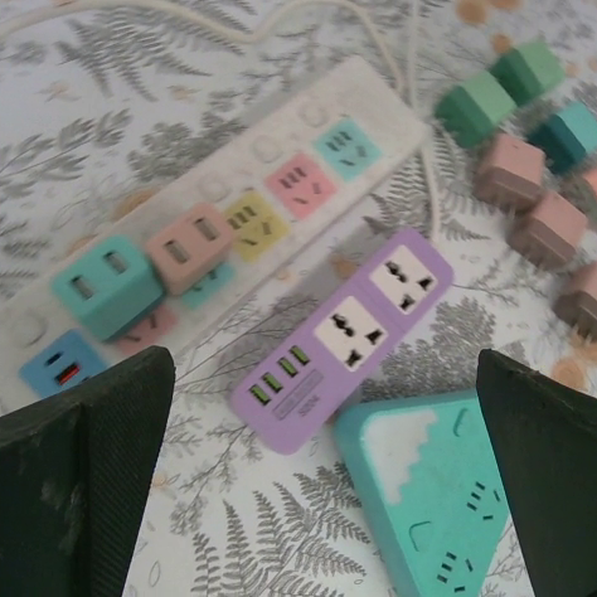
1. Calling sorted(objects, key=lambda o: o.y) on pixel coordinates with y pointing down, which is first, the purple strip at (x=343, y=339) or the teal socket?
The purple strip
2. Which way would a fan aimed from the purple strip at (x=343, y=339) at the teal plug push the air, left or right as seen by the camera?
Left
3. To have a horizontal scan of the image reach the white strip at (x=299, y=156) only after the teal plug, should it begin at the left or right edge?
Left
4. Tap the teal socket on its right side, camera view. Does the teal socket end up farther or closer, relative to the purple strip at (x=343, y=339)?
Closer
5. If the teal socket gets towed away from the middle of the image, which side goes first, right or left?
Right
